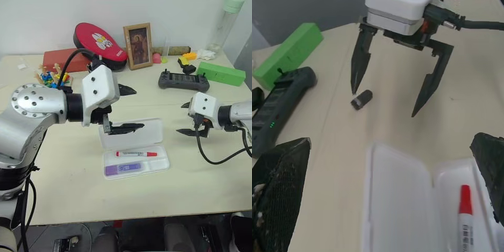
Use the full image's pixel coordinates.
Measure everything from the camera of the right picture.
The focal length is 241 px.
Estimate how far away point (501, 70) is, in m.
0.346
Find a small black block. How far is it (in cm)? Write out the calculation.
Location: (361, 100)
Edge pixels: (353, 107), (371, 91)
Apparent span = sqrt((371 - 353)**2 + (107 - 91)**2) = 24 px
Real span ~ 4.1 cm
Distance = focal length * real span / apparent span = 241 * 4.1 / 24 = 41.2 cm
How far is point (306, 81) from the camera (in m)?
0.505
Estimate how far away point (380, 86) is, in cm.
43.0
